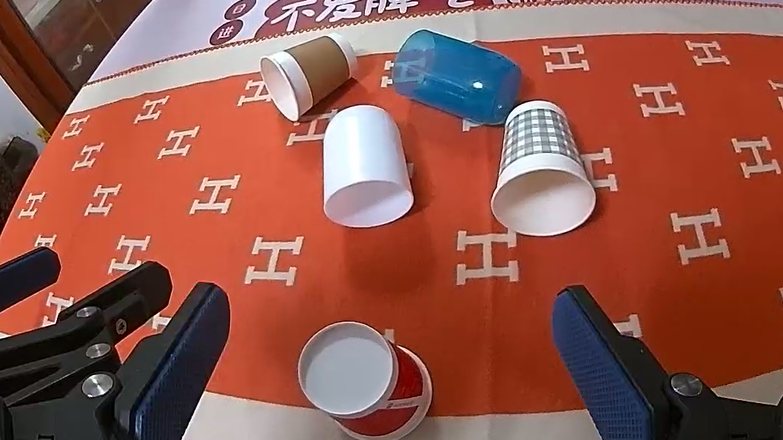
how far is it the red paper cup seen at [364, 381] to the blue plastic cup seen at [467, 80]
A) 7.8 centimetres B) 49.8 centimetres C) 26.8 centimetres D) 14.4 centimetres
C)
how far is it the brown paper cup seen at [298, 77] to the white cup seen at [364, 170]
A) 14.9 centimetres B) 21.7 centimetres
A)
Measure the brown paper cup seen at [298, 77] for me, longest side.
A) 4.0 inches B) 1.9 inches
A)
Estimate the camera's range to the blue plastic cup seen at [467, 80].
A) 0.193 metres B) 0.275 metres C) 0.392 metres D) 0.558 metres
C)
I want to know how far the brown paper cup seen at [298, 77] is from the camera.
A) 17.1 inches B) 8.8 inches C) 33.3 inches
A)
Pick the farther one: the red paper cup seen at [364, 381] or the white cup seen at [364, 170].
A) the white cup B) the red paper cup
A)
